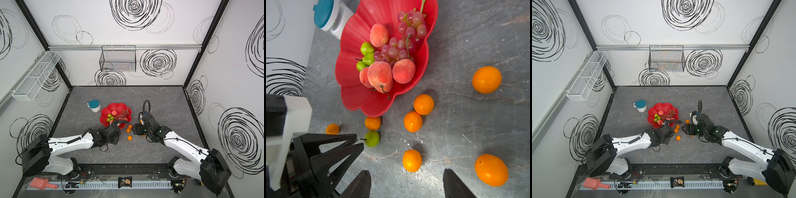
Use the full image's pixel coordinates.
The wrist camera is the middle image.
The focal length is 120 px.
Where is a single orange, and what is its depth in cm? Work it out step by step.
Pixel: (412, 160)
Edge pixels: (402, 160), (422, 160)
Size in pixels = 422 - 402 = 20 px
Actual size: about 3.1 cm
Distance = focal length * actual size / size in pixels = 120 * 3.1 / 20 = 18.6 cm
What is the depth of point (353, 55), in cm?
30.3
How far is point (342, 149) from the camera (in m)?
0.18
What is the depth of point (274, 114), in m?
0.11
